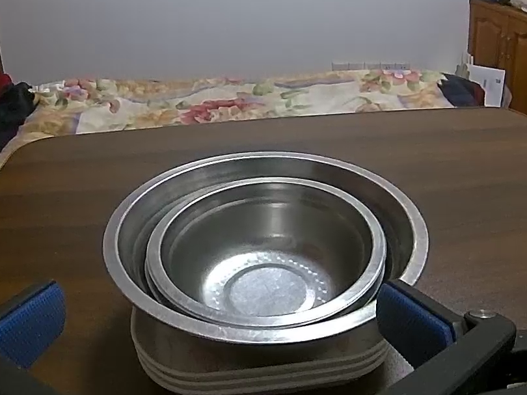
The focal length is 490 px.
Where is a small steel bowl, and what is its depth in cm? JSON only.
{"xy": [265, 250], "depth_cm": 30.8}
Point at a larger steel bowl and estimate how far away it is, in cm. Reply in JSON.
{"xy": [127, 233], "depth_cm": 27.2}
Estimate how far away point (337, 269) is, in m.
0.284
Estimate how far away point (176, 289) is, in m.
0.249
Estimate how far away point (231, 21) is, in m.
2.264
